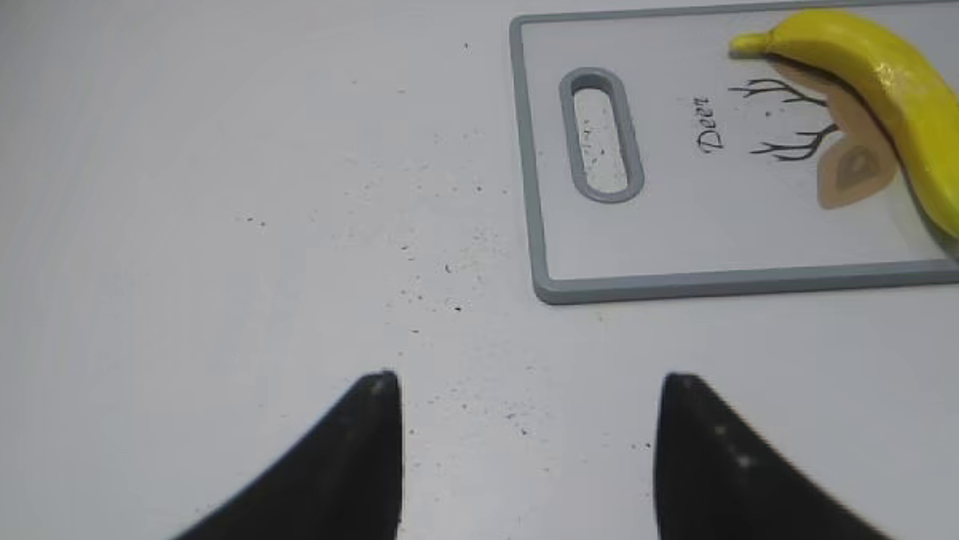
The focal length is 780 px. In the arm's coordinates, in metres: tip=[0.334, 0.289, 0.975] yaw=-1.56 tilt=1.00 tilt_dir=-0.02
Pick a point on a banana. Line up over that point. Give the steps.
Banana: pixel (894, 104)
Spot straight below the gripper: below the image
Offset right in the image ~ 0.208 m
Offset up in the image ~ 0.262 m
Image right, in the arm's axes = (cos(yaw), sin(yaw)) = (cos(-1.56), sin(-1.56)) = (0.011, -1.000)
Image up, in the arm's axes = (-sin(yaw), cos(yaw)) = (1.000, 0.011)
Move = offset right * image right + offset up * image up = 0.208 * (0.011, -1.000) + 0.262 * (1.000, 0.011) = (0.264, -0.205) m
Goal = tip + move = (0.334, 0.289) + (0.264, -0.205) = (0.598, 0.084) m
Distance to move = sqrt(0.264**2 + (-0.205)**2) = 0.334 m
Lined up to begin with (within 0.02 m)? 0.334 >= 0.02, so no
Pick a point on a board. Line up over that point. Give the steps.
Board: pixel (543, 232)
Spot straight below the gripper: below the image
Offset right in the image ~ 0.021 m
Offset up in the image ~ 0.195 m
Image right, in the arm's axes = (cos(yaw), sin(yaw)) = (cos(-1.56), sin(-1.56)) = (0.011, -1.000)
Image up, in the arm's axes = (-sin(yaw), cos(yaw)) = (1.000, 0.011)
Move = offset right * image right + offset up * image up = 0.021 * (0.011, -1.000) + 0.195 * (1.000, 0.011) = (0.195, -0.019) m
Goal = tip + move = (0.334, 0.289) + (0.195, -0.019) = (0.529, 0.270) m
Distance to move = sqrt(0.195**2 + (-0.019)**2) = 0.196 m
Lined up to begin with (within 0.02 m)? 0.196 >= 0.02, so no
